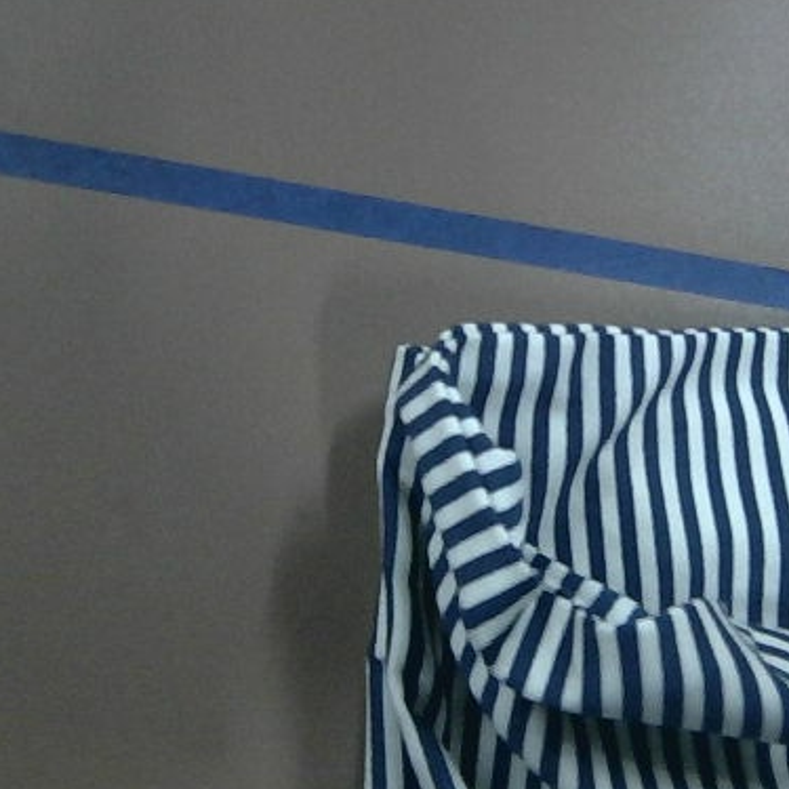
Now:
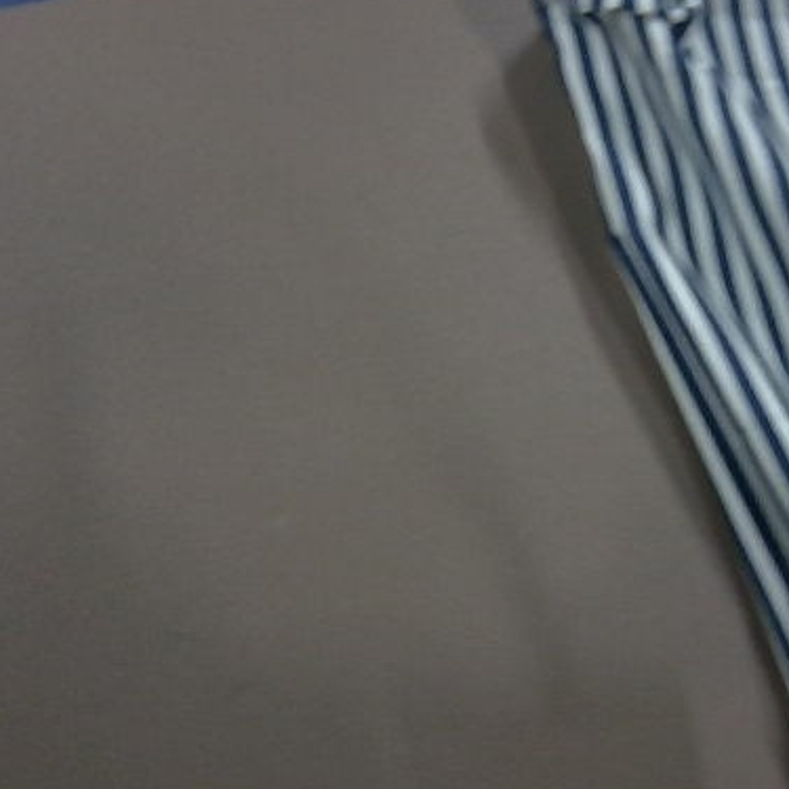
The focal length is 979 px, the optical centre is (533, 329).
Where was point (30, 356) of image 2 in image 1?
out of view
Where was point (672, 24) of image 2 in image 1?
moved
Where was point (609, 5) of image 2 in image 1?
moved
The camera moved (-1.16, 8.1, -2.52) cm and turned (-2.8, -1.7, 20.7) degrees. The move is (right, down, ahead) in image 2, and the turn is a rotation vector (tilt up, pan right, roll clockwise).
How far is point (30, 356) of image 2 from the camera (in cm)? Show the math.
Match in image 1: out of view, so can't triangulate
Depth by eye ≈ 21.6 cm
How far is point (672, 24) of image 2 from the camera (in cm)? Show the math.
Match in image 1: it moved, so can't triangulate
Depth by eye ≈ 22.6 cm
